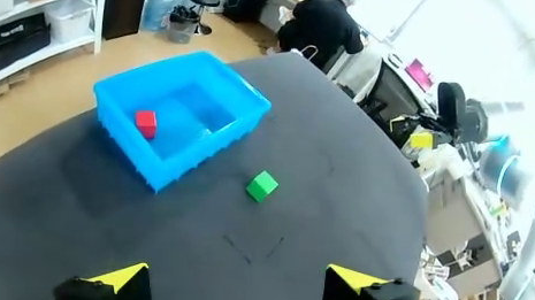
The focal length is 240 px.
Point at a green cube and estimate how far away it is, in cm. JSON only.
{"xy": [262, 185], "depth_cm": 34.1}
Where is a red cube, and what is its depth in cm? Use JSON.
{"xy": [145, 117], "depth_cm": 31.8}
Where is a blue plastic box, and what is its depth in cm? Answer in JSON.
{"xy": [204, 102], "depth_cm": 42.3}
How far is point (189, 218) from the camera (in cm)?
30.3
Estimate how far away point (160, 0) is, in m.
1.521
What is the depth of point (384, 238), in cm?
43.3
